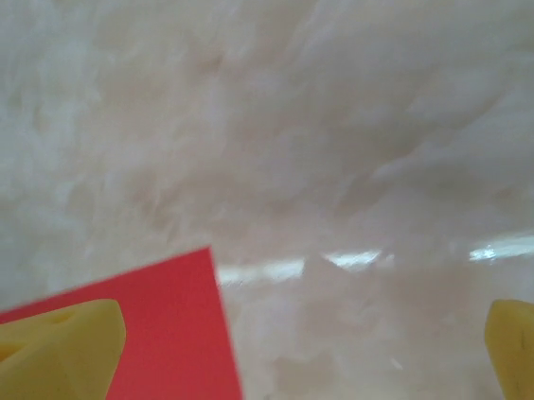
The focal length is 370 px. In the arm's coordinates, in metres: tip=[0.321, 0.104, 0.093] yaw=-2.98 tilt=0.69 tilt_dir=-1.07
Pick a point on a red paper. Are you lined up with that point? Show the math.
Red paper: at (177, 356)
Going straight down, the gripper lands at: (351, 285)
Gap right in the image ≈ -0.090 m
Gap up in the image ≈ -0.038 m
Image right, in the arm's axes = (cos(yaw), sin(yaw)) = (cos(-2.98), sin(-2.98)) = (-0.987, -0.161)
Image up, in the arm's axes = (-sin(yaw), cos(yaw)) = (0.161, -0.987)
Move = gap right · image right + gap up · image up = -0.090 · (-0.987, -0.161) + (-0.038) · (0.161, -0.987) = (0.083, 0.052) m
Target = tip + move = (0.321, 0.104) + (0.083, 0.052) = (0.404, 0.156) m
Length of the move = √(0.083² + 0.052²) = 0.098 m
Lined up (within 0.02 m)? 0.098 ≥ 0.02, so no
